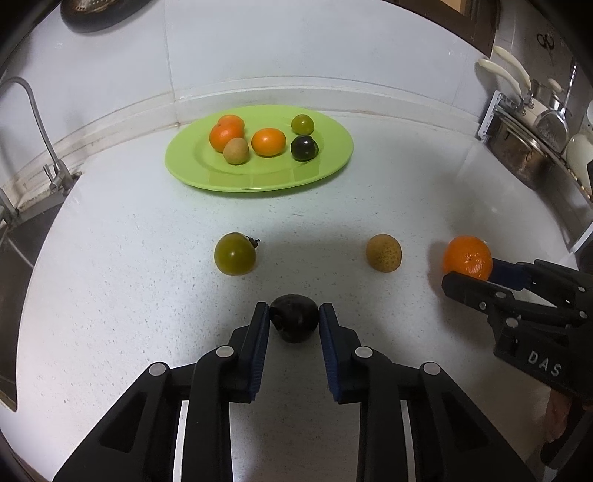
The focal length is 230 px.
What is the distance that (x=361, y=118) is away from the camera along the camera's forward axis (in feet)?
1.117

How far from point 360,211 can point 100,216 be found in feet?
0.899

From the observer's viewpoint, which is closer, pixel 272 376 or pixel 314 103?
pixel 272 376

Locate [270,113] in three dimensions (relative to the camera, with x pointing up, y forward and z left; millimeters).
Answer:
(207, 294, 35)

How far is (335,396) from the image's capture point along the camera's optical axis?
6.6cm

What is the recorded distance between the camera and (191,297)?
0.141 meters

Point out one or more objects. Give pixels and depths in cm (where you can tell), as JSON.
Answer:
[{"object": "loose green fruit", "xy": [235, 253], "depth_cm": 13.8}, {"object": "loose tan fruit", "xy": [383, 253], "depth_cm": 14.6}, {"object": "green plate", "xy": [326, 163], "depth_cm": 21.1}, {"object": "tap", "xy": [40, 125]}, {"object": "dark fruit", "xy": [294, 322], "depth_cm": 11.2}]

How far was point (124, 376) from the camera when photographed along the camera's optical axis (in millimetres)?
101

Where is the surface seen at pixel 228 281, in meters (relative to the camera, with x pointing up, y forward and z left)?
(-0.021, 0.150, 0.045)

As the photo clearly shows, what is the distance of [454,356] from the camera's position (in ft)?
0.395

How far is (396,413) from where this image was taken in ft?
0.152

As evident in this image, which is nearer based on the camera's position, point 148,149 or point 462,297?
point 462,297

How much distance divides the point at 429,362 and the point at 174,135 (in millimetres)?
394

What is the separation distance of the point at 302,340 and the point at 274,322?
1.9 centimetres

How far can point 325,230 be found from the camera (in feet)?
0.595

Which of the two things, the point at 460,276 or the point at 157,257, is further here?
the point at 157,257

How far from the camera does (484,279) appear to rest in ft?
0.393

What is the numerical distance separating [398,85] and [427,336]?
0.450 metres
